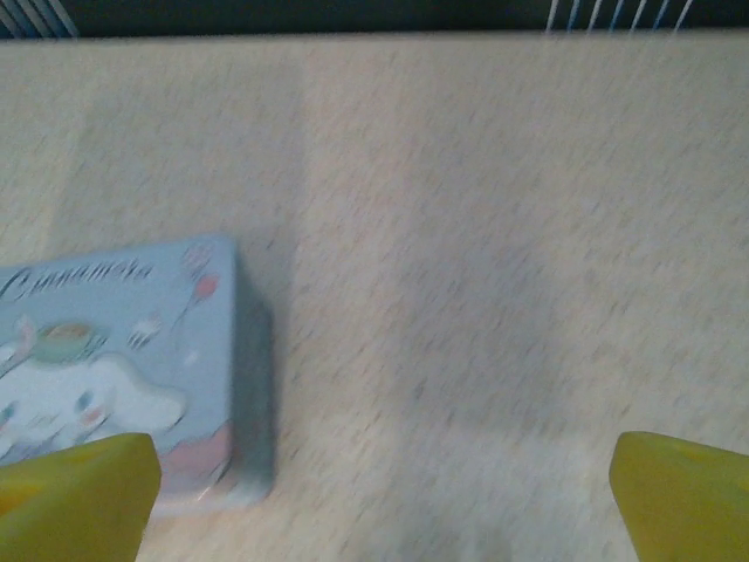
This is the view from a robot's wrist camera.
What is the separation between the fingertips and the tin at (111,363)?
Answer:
Something like 169 millimeters.
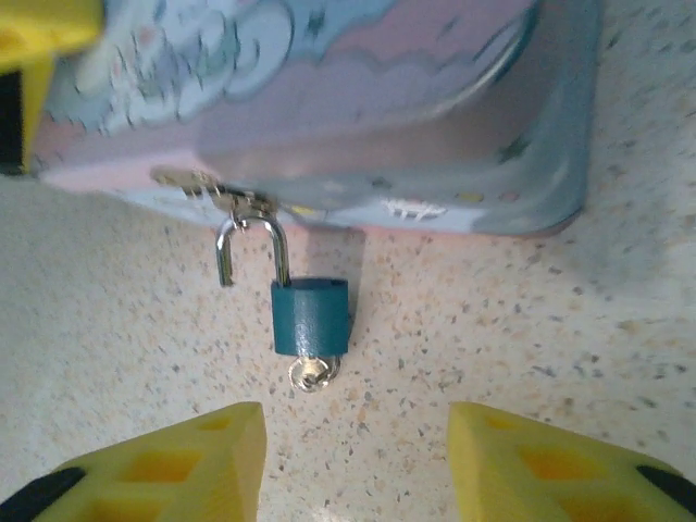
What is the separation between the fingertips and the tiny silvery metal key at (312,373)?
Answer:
Something like 58 millimeters.
